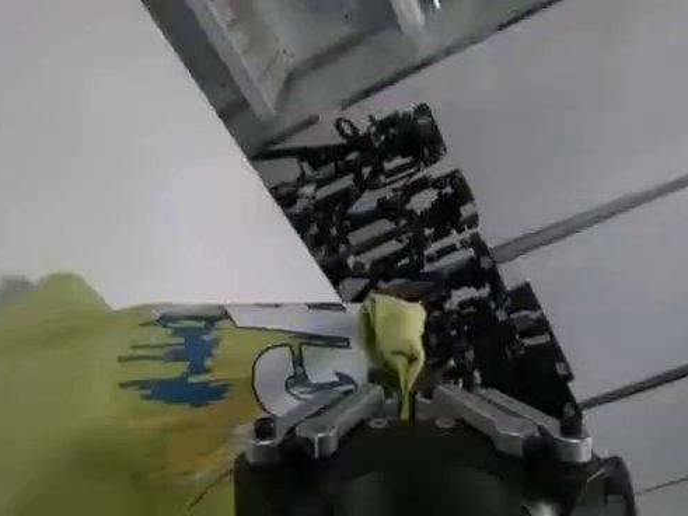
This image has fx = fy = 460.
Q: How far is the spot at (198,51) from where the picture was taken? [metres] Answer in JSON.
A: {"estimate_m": 1.250}
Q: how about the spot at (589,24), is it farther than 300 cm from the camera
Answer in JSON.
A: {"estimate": false}
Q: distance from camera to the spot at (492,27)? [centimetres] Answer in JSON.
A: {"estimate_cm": 85.8}
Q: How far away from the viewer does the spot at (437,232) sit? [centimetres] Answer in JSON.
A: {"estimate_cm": 147.1}
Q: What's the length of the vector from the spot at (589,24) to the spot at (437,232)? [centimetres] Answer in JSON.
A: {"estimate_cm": 86.7}
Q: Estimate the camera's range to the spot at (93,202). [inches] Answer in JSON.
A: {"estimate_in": 12.5}
